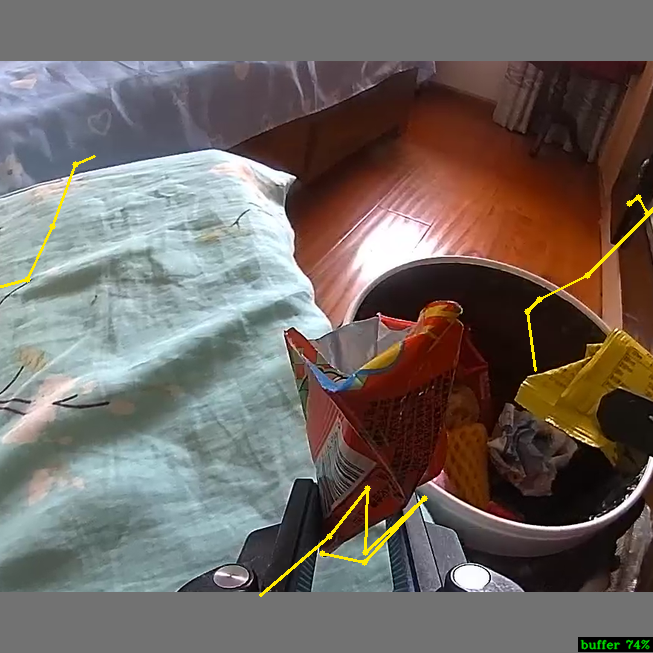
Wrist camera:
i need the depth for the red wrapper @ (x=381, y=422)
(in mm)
95
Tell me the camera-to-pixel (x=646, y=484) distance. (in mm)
188
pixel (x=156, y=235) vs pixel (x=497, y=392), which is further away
pixel (x=497, y=392)
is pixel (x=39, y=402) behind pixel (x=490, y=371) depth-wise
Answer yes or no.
no
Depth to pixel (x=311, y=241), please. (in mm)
1109
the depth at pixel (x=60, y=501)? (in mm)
143
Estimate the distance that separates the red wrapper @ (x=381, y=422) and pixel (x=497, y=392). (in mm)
277
